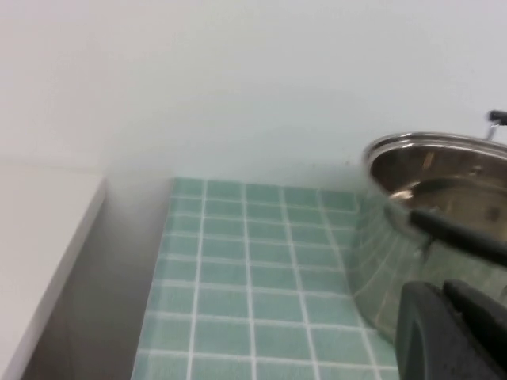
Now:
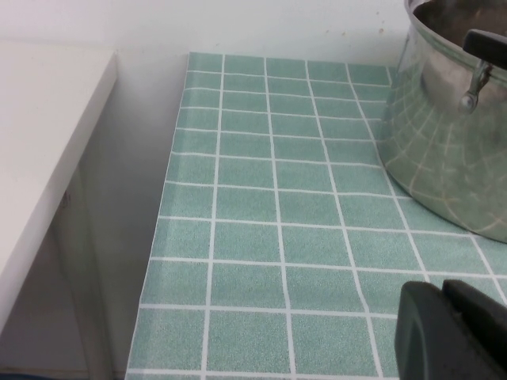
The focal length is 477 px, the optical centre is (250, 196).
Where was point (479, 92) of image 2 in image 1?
[429, 247]
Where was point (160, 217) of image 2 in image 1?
[140, 352]
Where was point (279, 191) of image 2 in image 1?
[254, 322]
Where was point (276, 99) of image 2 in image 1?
[253, 225]
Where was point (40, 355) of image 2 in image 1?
out of view
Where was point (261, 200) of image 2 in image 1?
[237, 333]
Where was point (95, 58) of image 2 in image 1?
[86, 183]
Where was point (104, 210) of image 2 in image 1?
[81, 320]
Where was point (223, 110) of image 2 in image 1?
[204, 236]
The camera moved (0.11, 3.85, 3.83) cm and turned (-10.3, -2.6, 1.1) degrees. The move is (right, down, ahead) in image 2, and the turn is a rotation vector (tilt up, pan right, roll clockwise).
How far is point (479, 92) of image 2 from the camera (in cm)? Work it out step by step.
In image 1: (429, 247)
Lens distortion: small
Corrected for the turn = (429, 247) rotated by (10.3, 2.6, -1.1) degrees = (454, 157)
Parallax in y = 157 - 92 = 65 px
Pixels from centre = 157 - 196 = -39 px
Depth = (focal length * move down - pixels from centre * move ahead) / parallax = (477 * 3.85 - (-39) * 3.83) / 65 = (1836.45 - (-149.37)) / 65 = 1985.82 / 65 = 30.6 cm
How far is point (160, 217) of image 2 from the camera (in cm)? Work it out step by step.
In image 1: (140, 352)
Lens distortion: small
Corrected for the turn = (140, 352) rotated by (10.3, 2.6, -1.1) degrees = (169, 262)
Parallax in y = 262 - 217 = 45 px
Pixels from centre = 262 - 196 = 66 px
Depth = (focal length * move down - pixels from centre * move ahead) / parallax = (477 * 3.85 - 66 * 3.83) / 45 = (1836.45 - 252.78) / 45 = 1583.67 / 45 = 35.2 cm
